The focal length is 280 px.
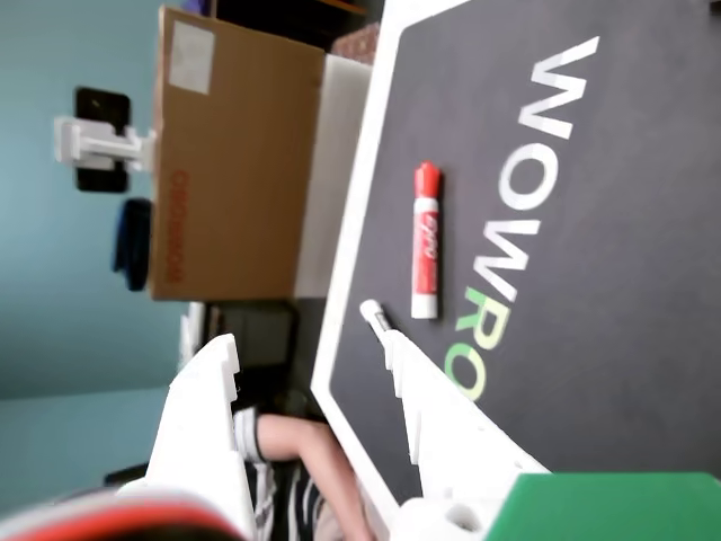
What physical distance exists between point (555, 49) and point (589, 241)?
0.108m

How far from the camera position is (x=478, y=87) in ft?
0.644

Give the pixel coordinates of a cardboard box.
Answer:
(231, 158)

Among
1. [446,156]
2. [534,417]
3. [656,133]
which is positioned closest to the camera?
[656,133]

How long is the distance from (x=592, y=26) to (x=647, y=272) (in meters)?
0.124

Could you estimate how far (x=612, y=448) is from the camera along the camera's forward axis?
12.7 centimetres

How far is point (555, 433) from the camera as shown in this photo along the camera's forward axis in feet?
0.489

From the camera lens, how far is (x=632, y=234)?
4.83 inches

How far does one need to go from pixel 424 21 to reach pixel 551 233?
0.728ft

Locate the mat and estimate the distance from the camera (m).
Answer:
(631, 225), 0.123 m

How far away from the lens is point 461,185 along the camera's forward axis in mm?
207

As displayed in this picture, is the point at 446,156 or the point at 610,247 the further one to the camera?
the point at 446,156

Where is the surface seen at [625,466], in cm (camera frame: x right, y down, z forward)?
(12.3, 8.8, 12.2)

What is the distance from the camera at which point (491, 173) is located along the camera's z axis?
0.186m

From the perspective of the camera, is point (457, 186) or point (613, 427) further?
point (457, 186)

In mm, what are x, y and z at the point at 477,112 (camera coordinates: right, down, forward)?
(88, -112, 196)

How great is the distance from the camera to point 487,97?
18.9 centimetres

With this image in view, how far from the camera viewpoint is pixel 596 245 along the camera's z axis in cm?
13.5

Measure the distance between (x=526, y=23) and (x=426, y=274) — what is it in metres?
0.166
